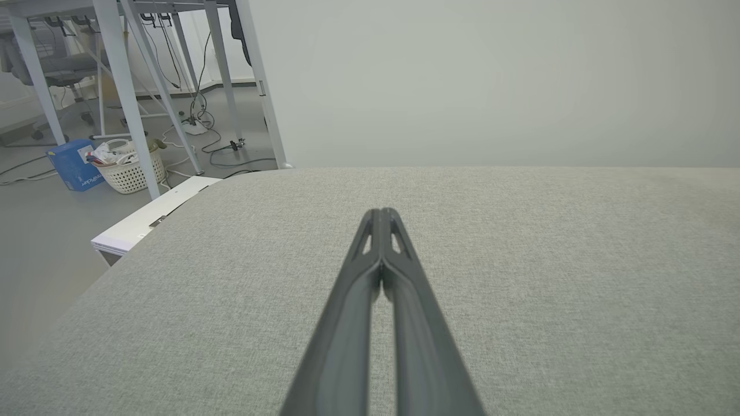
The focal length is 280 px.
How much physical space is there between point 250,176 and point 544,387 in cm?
47.2

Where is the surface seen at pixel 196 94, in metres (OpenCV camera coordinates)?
(-1.494, -0.887, 2.389)

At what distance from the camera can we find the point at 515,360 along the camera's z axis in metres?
0.191

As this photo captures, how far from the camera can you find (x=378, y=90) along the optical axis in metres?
0.619

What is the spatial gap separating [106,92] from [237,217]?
2551mm

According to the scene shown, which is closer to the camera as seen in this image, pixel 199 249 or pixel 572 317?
pixel 572 317

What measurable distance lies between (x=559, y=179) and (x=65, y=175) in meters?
1.877

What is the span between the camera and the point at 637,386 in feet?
0.557

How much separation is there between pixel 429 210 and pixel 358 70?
0.402 m

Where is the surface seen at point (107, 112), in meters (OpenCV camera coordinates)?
(-1.982, -0.641, 2.044)

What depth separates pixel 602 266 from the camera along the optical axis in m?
0.248

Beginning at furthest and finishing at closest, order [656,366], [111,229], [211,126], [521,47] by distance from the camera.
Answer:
[211,126] > [111,229] > [521,47] > [656,366]

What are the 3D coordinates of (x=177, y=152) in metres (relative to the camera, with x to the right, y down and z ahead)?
(-1.064, -0.249, 1.533)

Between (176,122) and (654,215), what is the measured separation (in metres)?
1.513

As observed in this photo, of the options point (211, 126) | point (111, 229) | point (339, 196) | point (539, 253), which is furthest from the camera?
point (211, 126)

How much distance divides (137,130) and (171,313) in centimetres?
95.6

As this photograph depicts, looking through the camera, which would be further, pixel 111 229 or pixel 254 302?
pixel 111 229

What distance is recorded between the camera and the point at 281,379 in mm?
194

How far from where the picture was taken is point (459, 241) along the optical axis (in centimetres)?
28.6

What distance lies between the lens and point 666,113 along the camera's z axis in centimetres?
54.6

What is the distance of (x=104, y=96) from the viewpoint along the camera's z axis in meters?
1.998

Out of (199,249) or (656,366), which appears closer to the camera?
(656,366)

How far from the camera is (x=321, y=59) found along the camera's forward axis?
1.973ft
